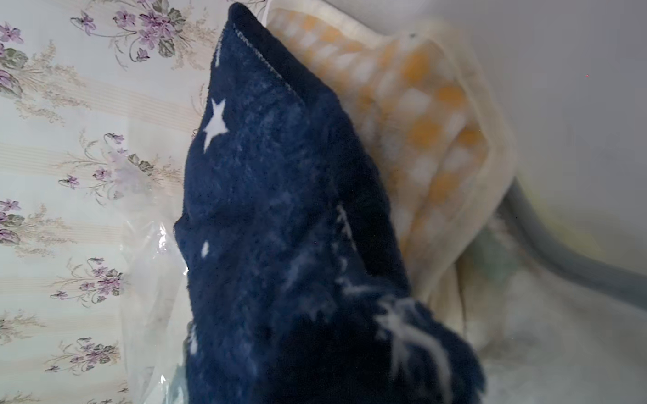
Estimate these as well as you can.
Give the depth of the yellow-checked cloth @ <419, 98> relative to the camera. (in metres) Reply in plain English.
The camera is separated from the yellow-checked cloth @ <419, 98> by 0.148 m.
Do you think the point at <441, 213> or the point at <103, 82> is closer to the camera? Reply in plain English.
In the comparison between the point at <441, 213> and the point at <103, 82>, the closer to the camera is the point at <441, 213>.
What is the direct line distance between the point at <114, 271> and the yellow-checked cloth @ <419, 98>, in metres? Reply in plain English.
The estimated distance from the yellow-checked cloth @ <419, 98> to the point at <114, 271> is 0.629 m.
Tell me how far into the scene the point at <645, 390> sits, measured from the camera. (in metres) Reply in plain English.
Along the camera's viewing axis, the point at <645, 390> is 0.099 m out.
What's the depth of the point at <573, 273> in this frame, in metres? Reply in plain English.
Along the camera's viewing axis, the point at <573, 273> is 0.117 m out.
The point at <18, 252> is how far from the point at <278, 80>, in metres? Reply in plain English.
Measured point to point, the point at <278, 80> and the point at <18, 252> are 0.555 m apart.
does the point at <18, 252> sit further than 0.19 m away from the lens
True or false?
true
Is the point at <278, 80> farther from the camera than the point at <114, 271>, or is it the other way around? Reply in plain English.
Between the point at <278, 80> and the point at <114, 271>, the object deeper in the scene is the point at <114, 271>.
